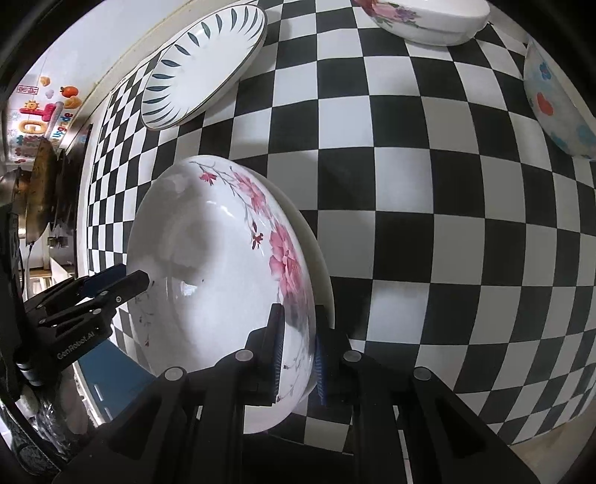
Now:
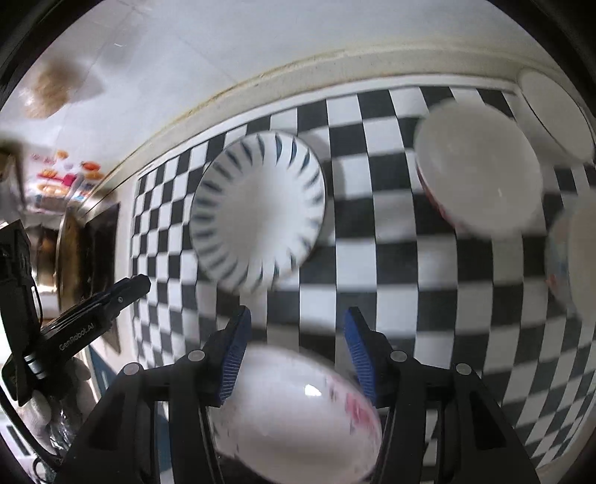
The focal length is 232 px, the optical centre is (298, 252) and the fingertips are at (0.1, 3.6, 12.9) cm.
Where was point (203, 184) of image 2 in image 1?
[164, 61]
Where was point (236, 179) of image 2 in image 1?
[194, 50]
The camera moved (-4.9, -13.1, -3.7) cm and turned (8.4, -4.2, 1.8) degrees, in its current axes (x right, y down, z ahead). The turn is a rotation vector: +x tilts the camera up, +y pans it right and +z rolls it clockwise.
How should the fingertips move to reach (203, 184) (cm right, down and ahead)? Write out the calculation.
Same point in image 1: (164, 61)
Lens distortion: too large to triangulate
Depth by eye ~ 27.8 cm
Right of the camera ~ -12.5 cm
Down from the camera ~ -9.1 cm
From the fingertips = (right, down, depth) - fingertips = (-12.5, -9.1, 27.8) - (0.1, 3.6, 12.9) = (-12.6, -12.7, 14.9) cm
Between the fingers? no
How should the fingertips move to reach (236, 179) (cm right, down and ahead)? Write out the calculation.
Same point in image 1: (194, 50)
Lens distortion: too large to triangulate
Depth by eye ~ 27.8 cm
Right of the camera ~ -7.9 cm
Down from the camera ~ -9.4 cm
From the fingertips = (right, down, depth) - fingertips = (-7.9, -9.4, 27.8) - (0.1, 3.6, 12.9) = (-8.0, -13.0, 14.9) cm
Between the fingers? no
